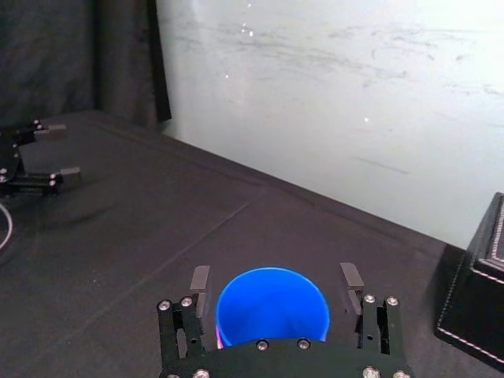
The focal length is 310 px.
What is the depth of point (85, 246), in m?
0.365
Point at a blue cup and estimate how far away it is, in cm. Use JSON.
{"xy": [268, 302], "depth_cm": 21.0}
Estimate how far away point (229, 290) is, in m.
0.189
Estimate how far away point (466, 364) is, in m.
0.257
